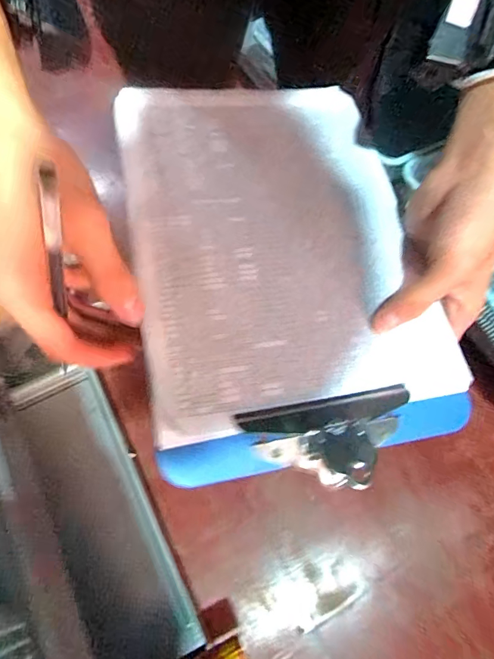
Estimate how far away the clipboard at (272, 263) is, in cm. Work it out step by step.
Endpoints: (327, 87), (327, 481)
Physical size ≈ 29.5 cm
Apparent size = 481 - 87 = 394 px
Focal length ≈ 410 px
Distance from the camera = focal length × physical size / apparent size = 410 × 29.5 / 394 = 30.7 cm
